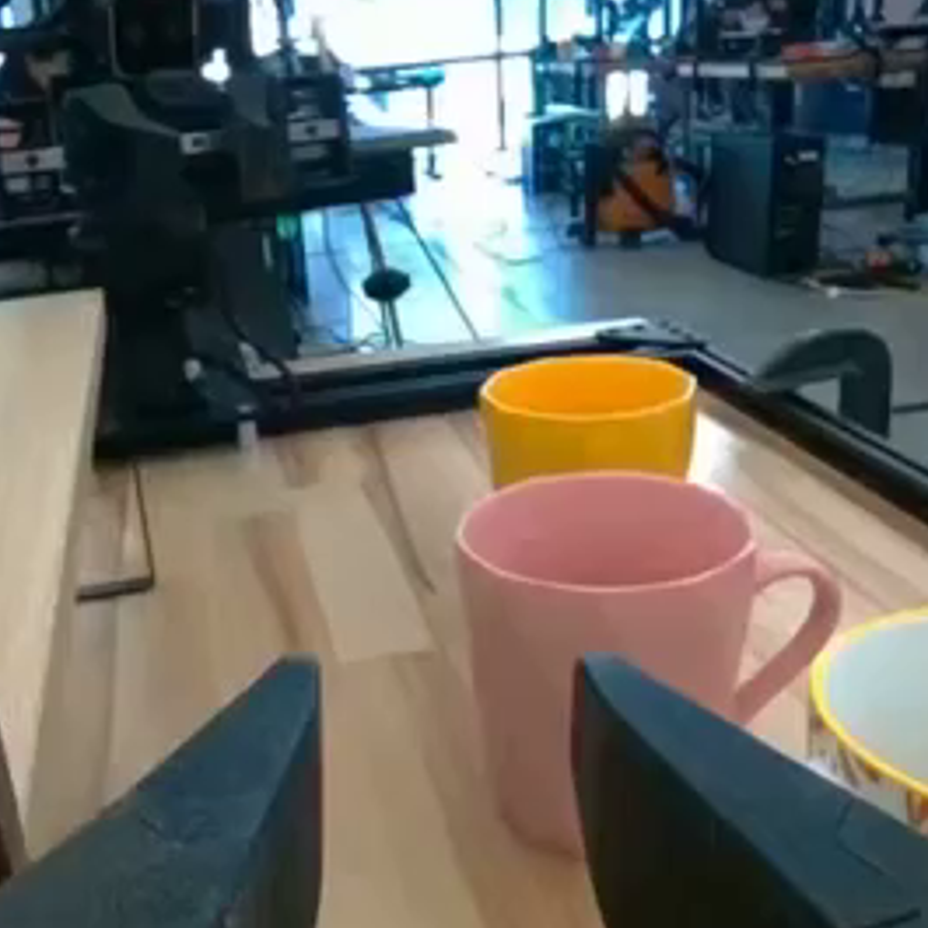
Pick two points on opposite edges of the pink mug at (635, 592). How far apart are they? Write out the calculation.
Physical size ≈ 10.0 cm
Edge pixels: (480, 716), (741, 510)
Size in the image = √((741 - 480)² + (716 - 510)²) = 333 px
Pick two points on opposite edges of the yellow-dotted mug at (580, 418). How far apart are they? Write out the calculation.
Physical size ≈ 8.2 cm
Edge pixels: (485, 422), (695, 414)
Size in the image = √((695 - 485)² + (422 - 414)²) = 210 px
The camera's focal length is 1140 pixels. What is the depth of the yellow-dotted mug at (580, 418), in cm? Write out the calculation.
Depth = focal length × physical size / size in the image = 1140 × 8.2 / 210 = 44.5 cm
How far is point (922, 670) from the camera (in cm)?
24.3
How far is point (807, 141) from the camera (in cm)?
436.4
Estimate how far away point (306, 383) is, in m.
0.796
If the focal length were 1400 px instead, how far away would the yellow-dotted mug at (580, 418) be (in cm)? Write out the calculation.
Depth = focal length × physical size / size in the image = 1400 × 8.2 / 210 = 54.7 cm
